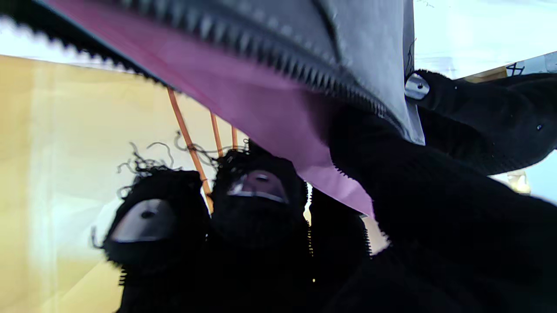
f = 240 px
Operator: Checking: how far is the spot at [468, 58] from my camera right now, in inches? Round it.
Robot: 20
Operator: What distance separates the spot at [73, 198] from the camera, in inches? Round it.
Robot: 13
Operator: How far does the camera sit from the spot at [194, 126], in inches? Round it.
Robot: 19
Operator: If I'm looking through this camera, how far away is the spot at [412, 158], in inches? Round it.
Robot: 3
